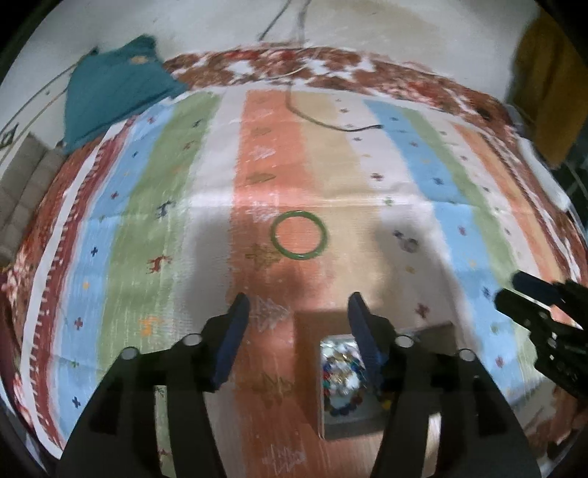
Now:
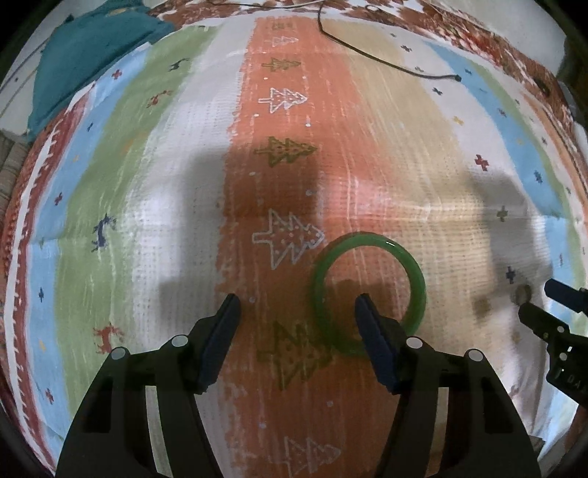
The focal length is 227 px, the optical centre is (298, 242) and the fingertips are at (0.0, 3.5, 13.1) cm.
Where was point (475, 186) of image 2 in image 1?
[368, 190]
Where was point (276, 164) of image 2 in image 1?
[257, 183]
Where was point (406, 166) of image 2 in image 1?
[322, 183]
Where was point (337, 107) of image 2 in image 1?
[289, 156]
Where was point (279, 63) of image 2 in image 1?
[260, 130]
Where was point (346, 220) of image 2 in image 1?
[289, 206]
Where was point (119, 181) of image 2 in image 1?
[175, 186]
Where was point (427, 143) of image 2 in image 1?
[339, 170]
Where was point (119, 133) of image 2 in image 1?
[164, 162]
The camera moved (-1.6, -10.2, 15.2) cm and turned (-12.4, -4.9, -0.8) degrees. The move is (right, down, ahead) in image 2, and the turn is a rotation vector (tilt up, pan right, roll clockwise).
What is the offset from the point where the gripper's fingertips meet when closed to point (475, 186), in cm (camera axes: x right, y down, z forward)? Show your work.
In image 1: (368, 190)
Lens distortion: too large to triangulate
Estimated depth: about 15.0 cm
Right of the camera: about 15.6 cm
Down from the camera: about -4.9 cm
Offset = (right, down, depth) - fingertips = (15.6, -4.9, 15.0) - (0.0, 3.5, 13.1) = (15.6, -8.4, 1.9) cm
Between the fingers? no
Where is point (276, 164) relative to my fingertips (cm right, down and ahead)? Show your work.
In image 1: (257, 183)
Lens distortion: small
Corrected for the turn = (257, 183) rotated by (12.4, 4.9, 0.8) degrees = (275, 127)
Disparity in y = 127 - 164 = -37 px
Pixels from centre = 127 - 242 = -115 px
Depth = (focal length * move down - pixels from centre * move ahead) / disparity = (227 * (-10.2) - (-115) * 15.2) / (-37) = (-2315.4 - (-1748)) / (-37) = -567.4 / (-37) = 15.3 cm
Right of the camera: about -1.5 cm
Down from the camera: about -5.6 cm
Offset = (right, down, depth) - fingertips = (-1.5, -5.6, 15.3) - (0.0, 3.5, 13.1) = (-1.5, -9.1, 2.2) cm
Between the fingers? no
